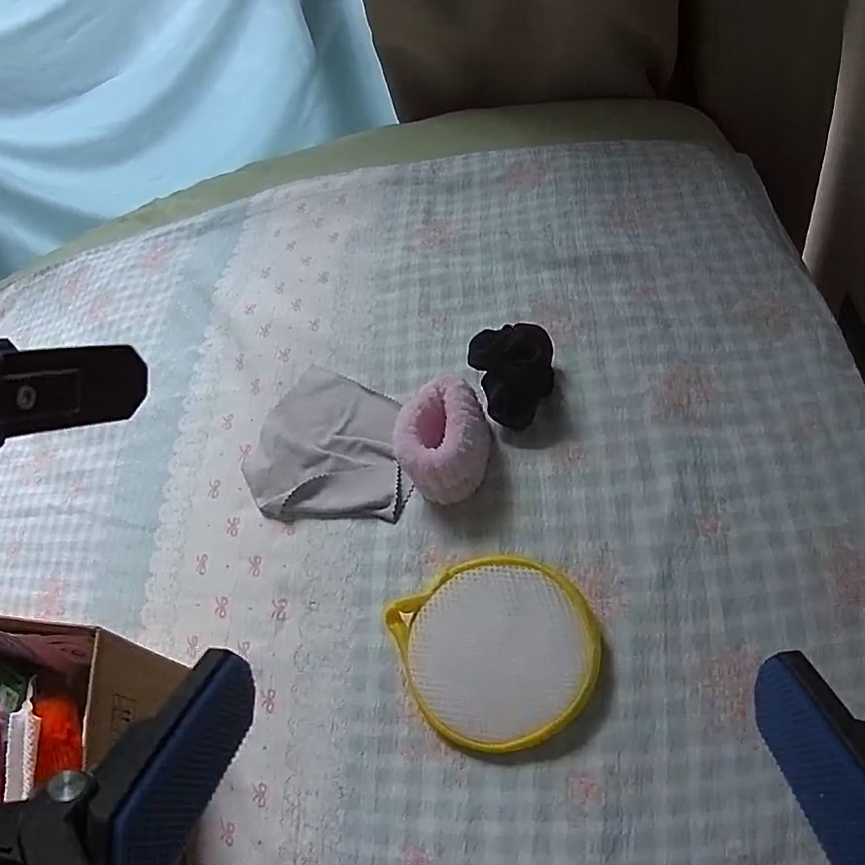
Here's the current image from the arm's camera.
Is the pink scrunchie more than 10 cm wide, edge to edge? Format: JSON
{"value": false}
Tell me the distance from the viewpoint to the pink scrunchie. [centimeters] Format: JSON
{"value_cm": 36.3}
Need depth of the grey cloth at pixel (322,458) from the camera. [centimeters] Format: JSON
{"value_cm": 41.1}
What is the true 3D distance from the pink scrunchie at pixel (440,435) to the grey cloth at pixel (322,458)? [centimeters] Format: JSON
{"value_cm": 10.3}
